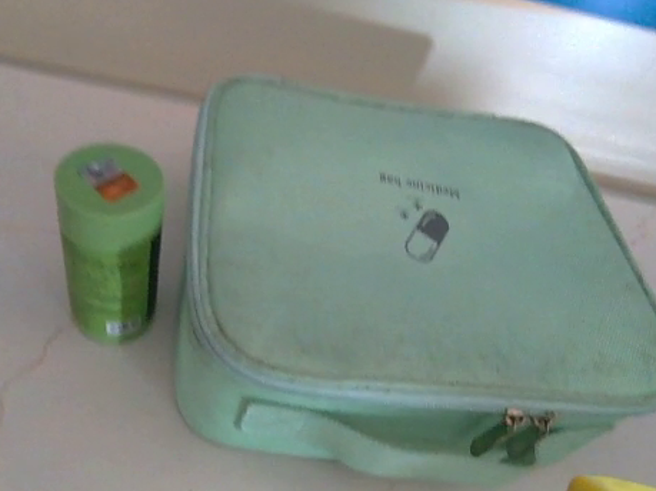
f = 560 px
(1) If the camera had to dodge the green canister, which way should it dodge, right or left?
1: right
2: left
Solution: 1
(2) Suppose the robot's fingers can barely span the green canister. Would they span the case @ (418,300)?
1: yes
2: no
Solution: 2
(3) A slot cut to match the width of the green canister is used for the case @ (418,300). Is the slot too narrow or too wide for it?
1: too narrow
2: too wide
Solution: 1
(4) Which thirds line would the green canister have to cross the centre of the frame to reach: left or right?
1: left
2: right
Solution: 2
